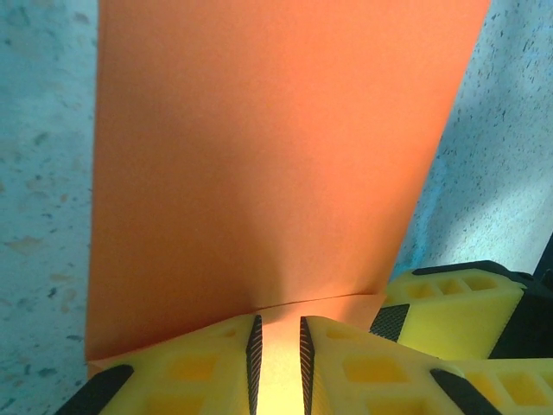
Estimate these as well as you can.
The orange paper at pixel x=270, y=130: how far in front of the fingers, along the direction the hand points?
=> Approximately 1.1 cm.
